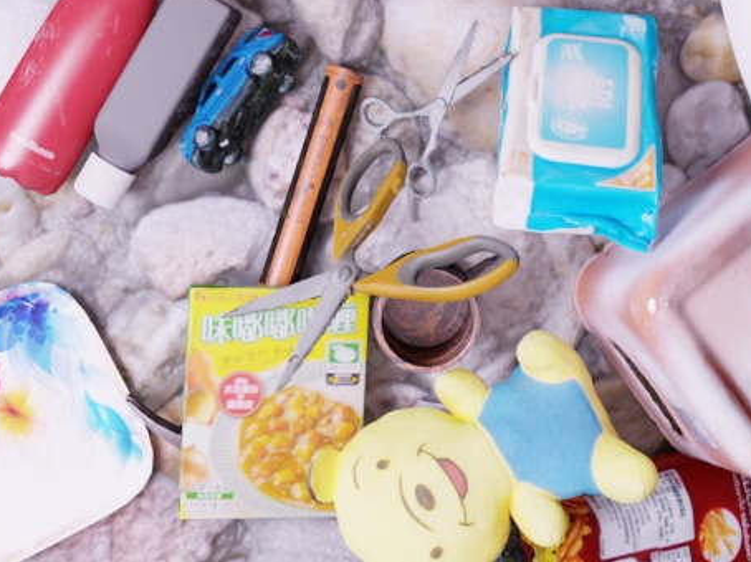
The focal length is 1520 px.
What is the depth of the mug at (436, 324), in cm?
110.8
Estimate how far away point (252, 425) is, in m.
1.095
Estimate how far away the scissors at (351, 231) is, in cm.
105.7
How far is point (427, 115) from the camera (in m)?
1.115
